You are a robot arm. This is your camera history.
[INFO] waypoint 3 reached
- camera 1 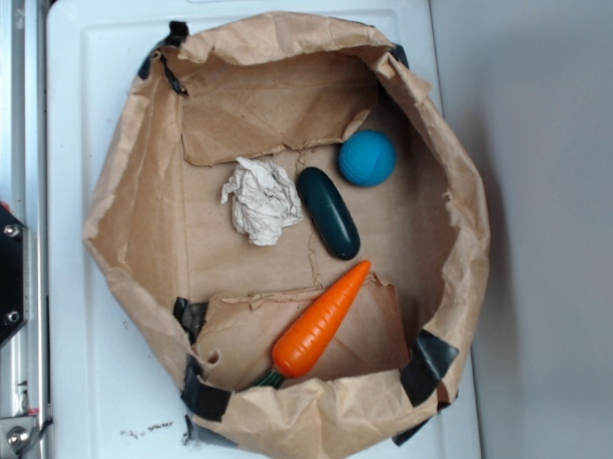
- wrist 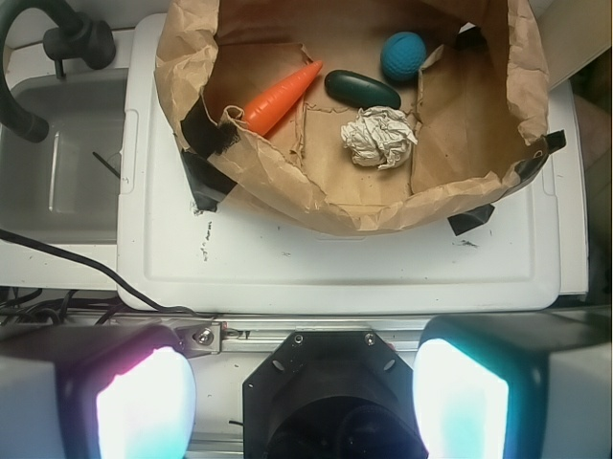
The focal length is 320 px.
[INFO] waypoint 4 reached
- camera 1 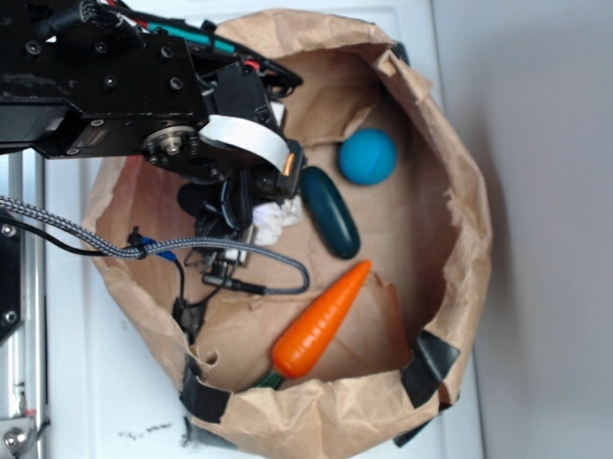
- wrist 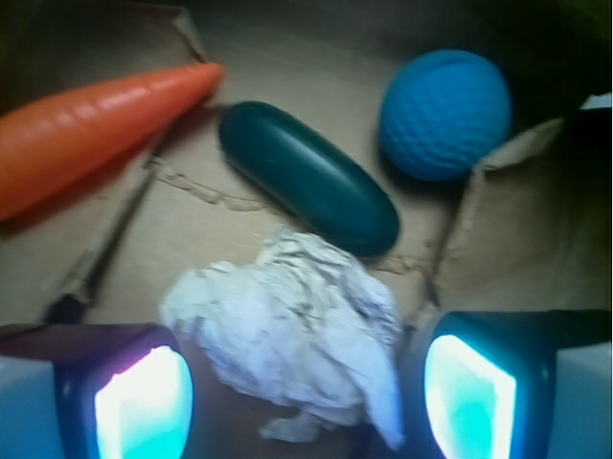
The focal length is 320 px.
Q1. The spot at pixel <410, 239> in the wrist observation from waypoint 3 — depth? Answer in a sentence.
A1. Looking through the camera, the spot at pixel <410, 239> in the wrist observation from waypoint 3 is about 28.3cm away.

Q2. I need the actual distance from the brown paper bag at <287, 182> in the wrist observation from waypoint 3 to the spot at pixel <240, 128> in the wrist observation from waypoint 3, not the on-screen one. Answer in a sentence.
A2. Taking depth into account, the brown paper bag at <287, 182> in the wrist observation from waypoint 3 and the spot at pixel <240, 128> in the wrist observation from waypoint 3 are 3.6cm apart.

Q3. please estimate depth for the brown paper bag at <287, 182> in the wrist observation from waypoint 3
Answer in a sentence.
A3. Along the camera's viewing axis, the brown paper bag at <287, 182> in the wrist observation from waypoint 3 is 16.2cm out.

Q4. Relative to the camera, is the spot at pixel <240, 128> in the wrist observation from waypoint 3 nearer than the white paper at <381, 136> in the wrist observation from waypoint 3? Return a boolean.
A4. true

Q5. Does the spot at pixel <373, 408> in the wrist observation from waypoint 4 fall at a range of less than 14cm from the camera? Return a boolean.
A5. true

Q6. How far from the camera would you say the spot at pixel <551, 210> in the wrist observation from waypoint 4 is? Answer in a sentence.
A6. From the lens, the spot at pixel <551, 210> in the wrist observation from waypoint 4 is about 10.8cm away.

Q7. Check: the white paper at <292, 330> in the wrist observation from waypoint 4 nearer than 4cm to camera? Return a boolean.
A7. false

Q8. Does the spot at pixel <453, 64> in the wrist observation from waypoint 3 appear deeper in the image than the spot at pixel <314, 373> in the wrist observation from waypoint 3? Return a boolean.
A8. true

